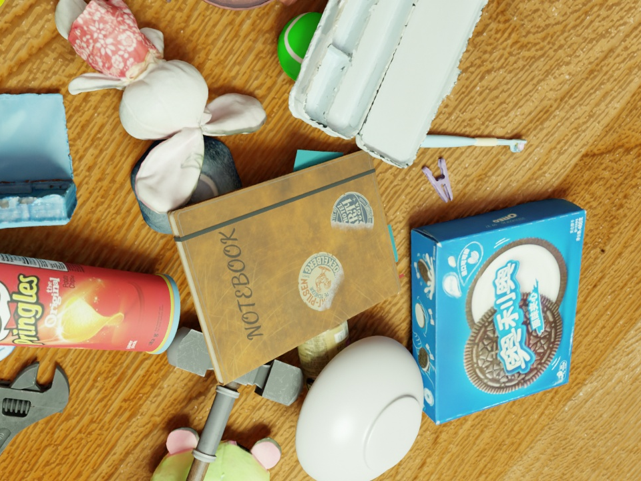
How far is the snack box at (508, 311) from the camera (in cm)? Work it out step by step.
Endpoints: (501, 208), (500, 404)
Actual size ≈ 23.0 cm
Size in pixels = √((501 − 500)² + (404 − 208)²) = 196 px
Focal length ≈ 610 px
Depth = focal length × actual size ÷ size in pixels = 610 × 23.0 ÷ 196 = 71.6 cm
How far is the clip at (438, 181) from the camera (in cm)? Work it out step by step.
Endpoints: (426, 166), (445, 202)
Actual size ≈ 4.5 cm
Size in pixels = √((445 − 426)² + (202 − 166)²) = 41 px
Depth = focal length × actual size ÷ size in pixels = 610 × 4.5 ÷ 41 = 67.0 cm
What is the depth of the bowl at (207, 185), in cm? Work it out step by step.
Endpoints: (139, 209), (229, 149)
Actual size ≈ 10.4 cm
Size in pixels = √((229 − 139)² + (209 − 149)²) = 108 px
Depth = focal length × actual size ÷ size in pixels = 610 × 10.4 ÷ 108 = 58.7 cm
